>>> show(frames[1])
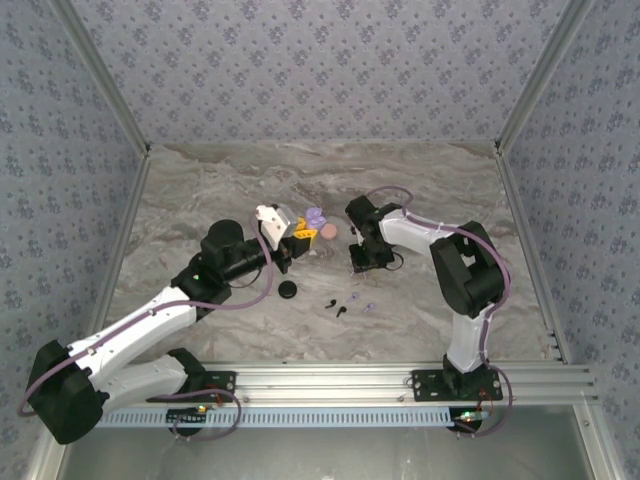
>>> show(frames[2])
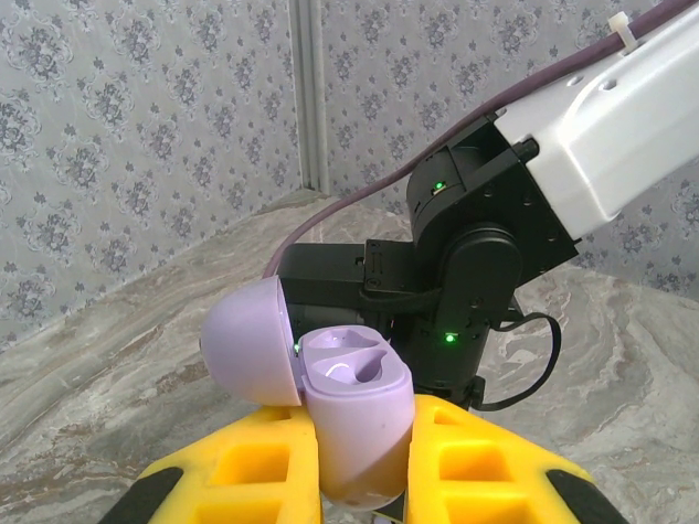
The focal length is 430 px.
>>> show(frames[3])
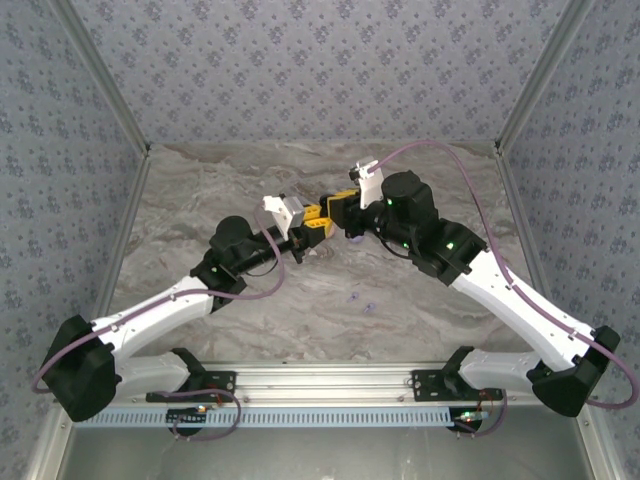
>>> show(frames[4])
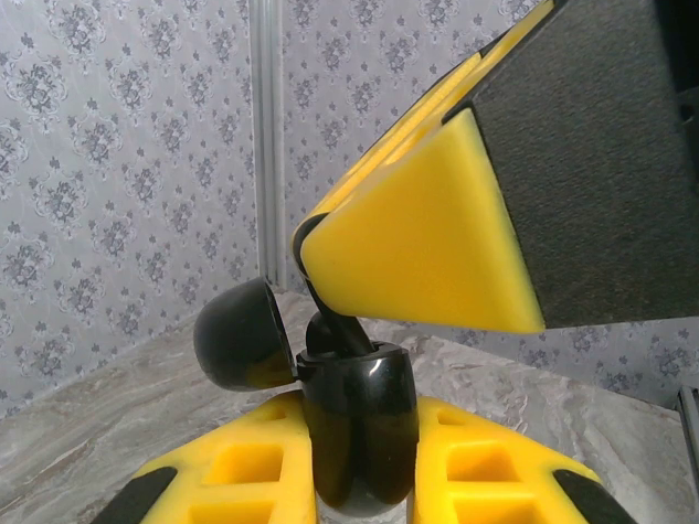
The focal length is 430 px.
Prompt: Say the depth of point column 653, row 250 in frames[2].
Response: 627 millimetres

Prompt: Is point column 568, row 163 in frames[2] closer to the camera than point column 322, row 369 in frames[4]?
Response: no

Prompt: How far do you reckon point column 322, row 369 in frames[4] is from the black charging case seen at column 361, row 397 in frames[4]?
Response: 8 millimetres

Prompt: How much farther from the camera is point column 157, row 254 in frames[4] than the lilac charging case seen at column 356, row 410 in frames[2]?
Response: 601 millimetres

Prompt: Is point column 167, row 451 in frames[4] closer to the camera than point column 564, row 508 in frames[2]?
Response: no

